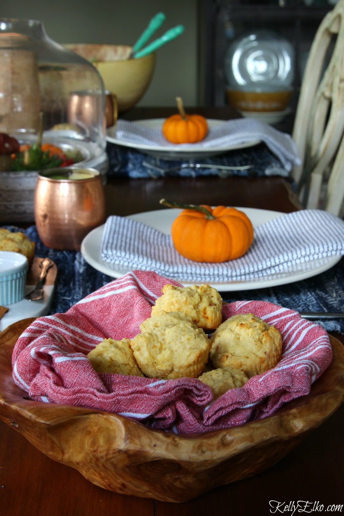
The blue denim table runner @ <232, 158> is at a depth of 52.1 in.
Comparing the copper mug @ <67, 206> with the blue striped napkin @ <218, 138>, the object at greater depth is the blue striped napkin.
The range from the camera to the small orange pumpkin @ <210, 232> is 34.5 in.
The spot at pixel <84, 423> lies at roughly 22.6 in from the camera.
The estimated distance from the blue denim table runner @ <232, 158> to the blue striped napkin @ <218, 138> is 1.9 in.
The camera is separated from the spot at pixel <294, 430> by 22.7 in.
Along the camera's viewing axis, the spot at pixel <113, 422> is 22.4 in out.
